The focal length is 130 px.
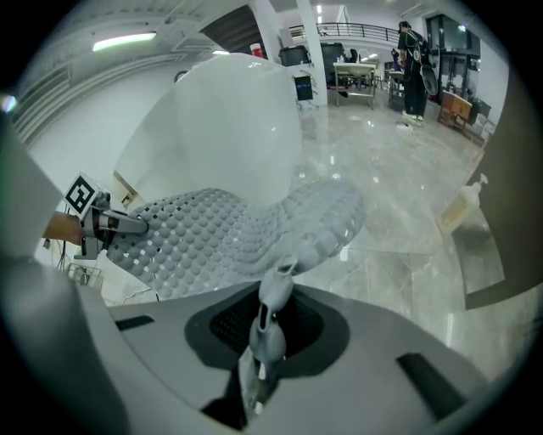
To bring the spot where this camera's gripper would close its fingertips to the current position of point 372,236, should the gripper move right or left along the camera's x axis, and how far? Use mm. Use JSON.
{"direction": "right", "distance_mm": 381}

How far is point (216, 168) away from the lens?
0.42m

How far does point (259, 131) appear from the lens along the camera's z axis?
0.33 metres

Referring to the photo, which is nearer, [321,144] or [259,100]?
[259,100]

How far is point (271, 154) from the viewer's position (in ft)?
1.38

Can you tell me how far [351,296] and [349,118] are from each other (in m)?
1.90

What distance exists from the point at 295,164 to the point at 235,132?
52.8 cm

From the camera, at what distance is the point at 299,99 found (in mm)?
1774

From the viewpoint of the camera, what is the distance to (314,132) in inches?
42.59

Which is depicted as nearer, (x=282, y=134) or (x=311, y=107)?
(x=282, y=134)

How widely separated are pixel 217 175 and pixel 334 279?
554mm

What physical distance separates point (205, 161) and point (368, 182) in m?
0.76

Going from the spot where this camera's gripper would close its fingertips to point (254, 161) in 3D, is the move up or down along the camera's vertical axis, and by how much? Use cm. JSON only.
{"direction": "up", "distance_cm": 23.4}

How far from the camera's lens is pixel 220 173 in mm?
439

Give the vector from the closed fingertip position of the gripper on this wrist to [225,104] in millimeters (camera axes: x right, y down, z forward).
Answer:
(-112, -330, 131)

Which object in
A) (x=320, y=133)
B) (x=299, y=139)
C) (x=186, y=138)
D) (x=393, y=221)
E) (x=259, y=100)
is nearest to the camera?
(x=259, y=100)

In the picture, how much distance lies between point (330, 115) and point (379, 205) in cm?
165.4

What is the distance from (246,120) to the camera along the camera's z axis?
0.29 metres

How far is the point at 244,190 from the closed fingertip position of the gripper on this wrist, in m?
0.43

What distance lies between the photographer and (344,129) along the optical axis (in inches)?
40.55

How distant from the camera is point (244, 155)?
35.5 cm

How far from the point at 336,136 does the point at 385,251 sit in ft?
3.40

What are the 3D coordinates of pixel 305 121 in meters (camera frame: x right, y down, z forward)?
(0.398, -1.220, 1.370)

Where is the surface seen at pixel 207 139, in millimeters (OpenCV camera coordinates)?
(-203, -238, 325)

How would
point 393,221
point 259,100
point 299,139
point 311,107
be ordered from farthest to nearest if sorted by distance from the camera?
point 311,107 → point 299,139 → point 393,221 → point 259,100

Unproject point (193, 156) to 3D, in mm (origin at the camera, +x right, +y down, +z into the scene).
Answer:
(-295, -223, 392)
